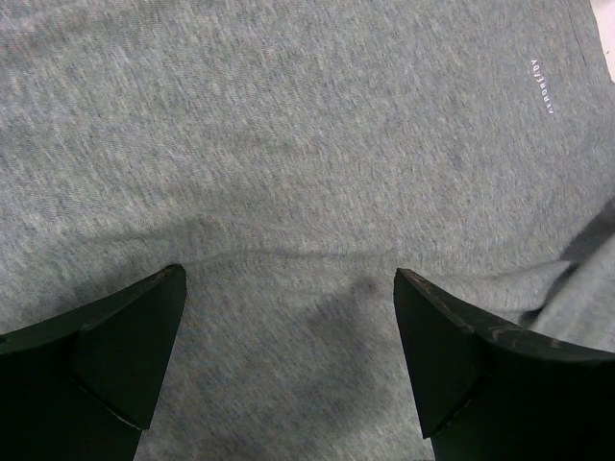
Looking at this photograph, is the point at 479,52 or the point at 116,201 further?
the point at 479,52

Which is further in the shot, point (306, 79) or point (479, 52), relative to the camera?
point (479, 52)

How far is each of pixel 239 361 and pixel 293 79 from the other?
12.6cm

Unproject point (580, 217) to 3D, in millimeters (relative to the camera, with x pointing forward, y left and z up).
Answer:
(251, -189, 11)

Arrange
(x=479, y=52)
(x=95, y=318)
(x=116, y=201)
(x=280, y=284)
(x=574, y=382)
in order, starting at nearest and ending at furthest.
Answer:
(x=574, y=382), (x=95, y=318), (x=116, y=201), (x=280, y=284), (x=479, y=52)

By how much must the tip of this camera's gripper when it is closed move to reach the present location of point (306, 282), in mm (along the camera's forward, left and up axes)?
(21, -8, -5)

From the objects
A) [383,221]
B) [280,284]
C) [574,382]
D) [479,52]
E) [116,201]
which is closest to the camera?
[574,382]

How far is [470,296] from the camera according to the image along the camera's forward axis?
197mm

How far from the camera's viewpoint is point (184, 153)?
15.2 cm

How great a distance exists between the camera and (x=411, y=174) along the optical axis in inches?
7.69

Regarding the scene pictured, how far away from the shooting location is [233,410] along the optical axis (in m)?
0.15

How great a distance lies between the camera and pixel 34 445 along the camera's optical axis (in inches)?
2.85

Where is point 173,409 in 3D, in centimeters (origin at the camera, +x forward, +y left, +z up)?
(14.6, 5.0, -6.9)

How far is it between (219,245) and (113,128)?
6.0 centimetres

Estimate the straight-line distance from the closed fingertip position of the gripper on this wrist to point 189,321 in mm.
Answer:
43

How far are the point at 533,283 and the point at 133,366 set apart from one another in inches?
8.53

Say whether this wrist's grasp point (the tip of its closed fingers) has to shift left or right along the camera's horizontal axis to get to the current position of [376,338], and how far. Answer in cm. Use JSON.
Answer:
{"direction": "right", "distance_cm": 4.2}

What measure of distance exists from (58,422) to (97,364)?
0.050ft

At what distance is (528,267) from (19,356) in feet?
0.82

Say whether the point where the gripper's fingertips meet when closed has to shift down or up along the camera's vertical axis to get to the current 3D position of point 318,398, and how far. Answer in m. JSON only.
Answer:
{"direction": "down", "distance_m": 0.056}

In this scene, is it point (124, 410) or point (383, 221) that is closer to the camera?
point (124, 410)

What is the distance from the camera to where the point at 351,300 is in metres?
0.18

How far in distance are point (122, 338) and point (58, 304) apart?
0.166 ft

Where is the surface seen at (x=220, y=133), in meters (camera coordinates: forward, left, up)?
(0.157, 0.033, 0.042)

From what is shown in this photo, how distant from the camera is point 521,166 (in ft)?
0.75

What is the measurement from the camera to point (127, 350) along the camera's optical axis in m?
0.10

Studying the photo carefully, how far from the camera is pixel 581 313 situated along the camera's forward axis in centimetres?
23.9
